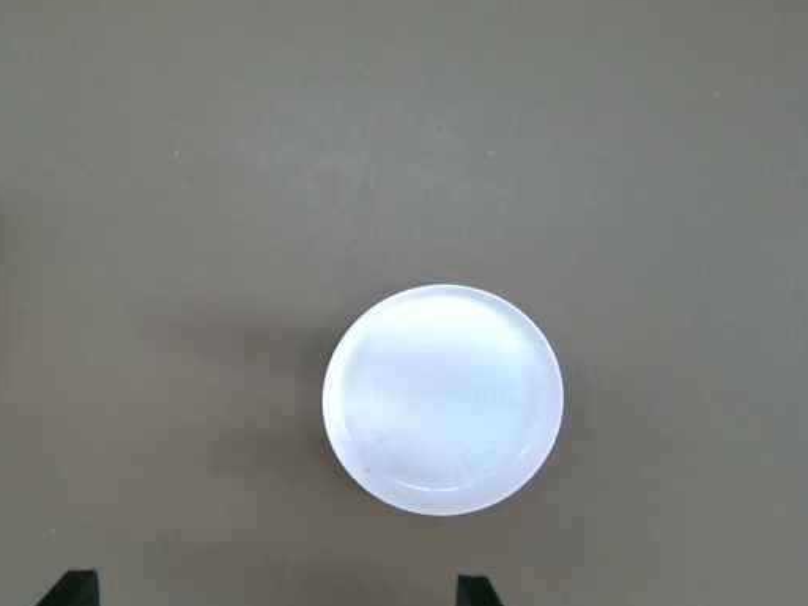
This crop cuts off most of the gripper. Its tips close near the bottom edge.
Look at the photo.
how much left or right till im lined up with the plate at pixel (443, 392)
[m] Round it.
Best guess: 0.11 metres right.
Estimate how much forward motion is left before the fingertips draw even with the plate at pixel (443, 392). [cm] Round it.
32 centimetres forward.
